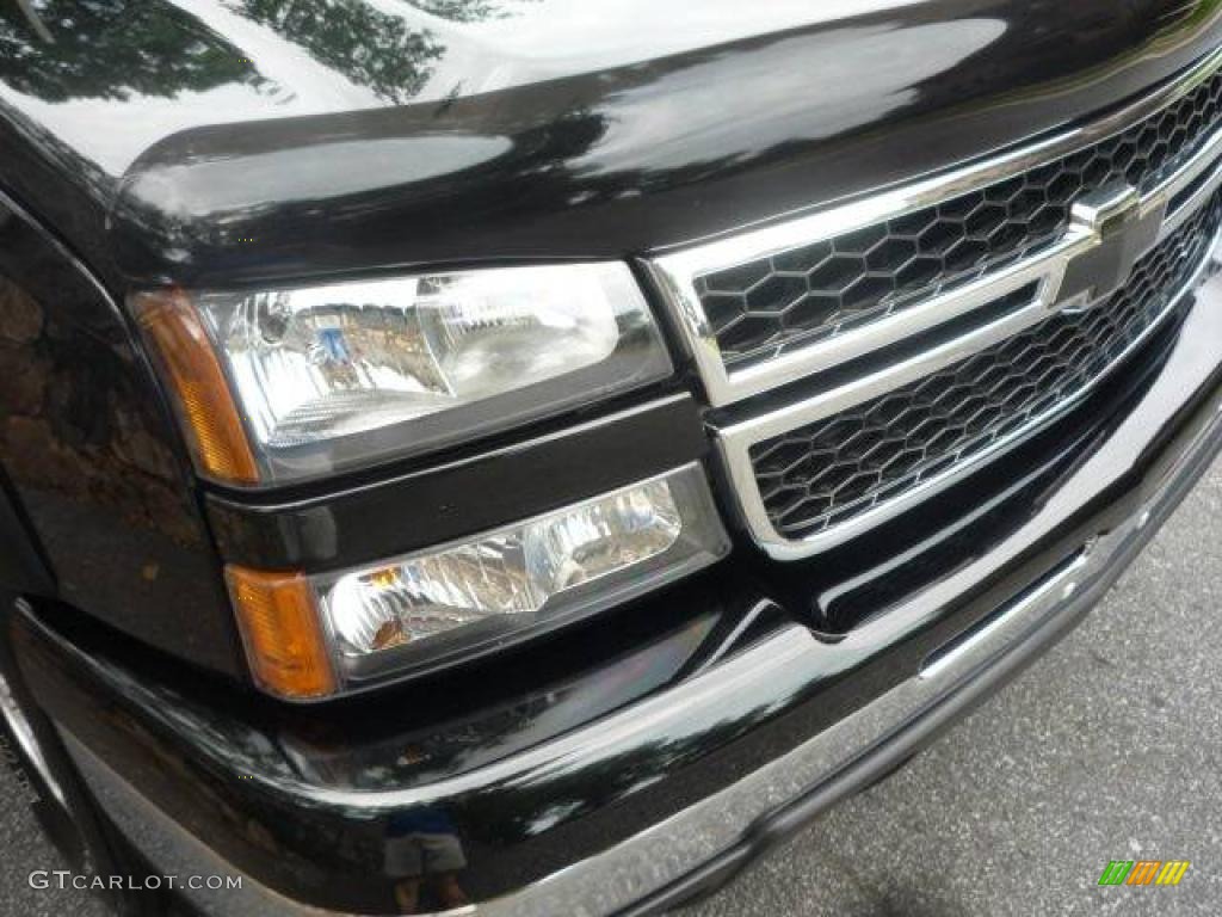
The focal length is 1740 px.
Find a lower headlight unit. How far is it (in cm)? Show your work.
Position in the image: (473, 589)
Endpoints: (250, 651), (718, 518)
Apparent size = sqrt((718 - 250)^2 + (651 - 518)^2) = 487 px
Real size ≈ 37.5 cm
Distance from the camera = focal length * real size / apparent size = 1740 * 37.5 / 487 = 134.0 cm
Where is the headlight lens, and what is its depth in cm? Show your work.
Position in the image: (411, 358)
Endpoints: (176, 385), (656, 333)
Apparent size = sqrt((656 - 176)^2 + (385 - 333)^2) = 483 px
Real size ≈ 35.4 cm
Distance from the camera = focal length * real size / apparent size = 1740 * 35.4 / 483 = 127.5 cm
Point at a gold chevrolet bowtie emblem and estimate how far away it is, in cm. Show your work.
Position in the image: (1110, 241)
Endpoints: (1071, 307), (1136, 192)
Apparent size = sqrt((1136 - 1071)^2 + (307 - 192)^2) = 132 px
Real size ≈ 12.1 cm
Distance from the camera = focal length * real size / apparent size = 1740 * 12.1 / 132 = 159.5 cm
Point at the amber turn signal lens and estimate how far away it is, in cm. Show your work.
Position in the image: (197, 386)
Endpoints: (155, 293), (241, 482)
Apparent size = sqrt((241 - 155)^2 + (482 - 293)^2) = 208 px
Real size ≈ 14.8 cm
Distance from the camera = focal length * real size / apparent size = 1740 * 14.8 / 208 = 123.8 cm
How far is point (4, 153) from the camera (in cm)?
133.9
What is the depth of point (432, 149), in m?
1.250
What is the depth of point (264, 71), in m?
1.339
